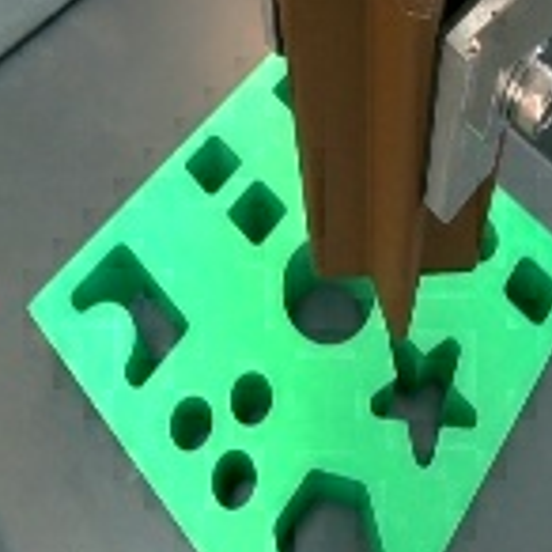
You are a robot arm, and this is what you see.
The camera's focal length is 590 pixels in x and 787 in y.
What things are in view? A green board with shaped holes, a grey surface, brown gripper parts and a metal bracket.
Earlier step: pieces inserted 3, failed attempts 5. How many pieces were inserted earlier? 3 pieces
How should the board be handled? Hold it by its outer edges
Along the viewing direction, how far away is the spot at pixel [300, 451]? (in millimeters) approximately 305 millimeters
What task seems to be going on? Fitting shapes into matching holes
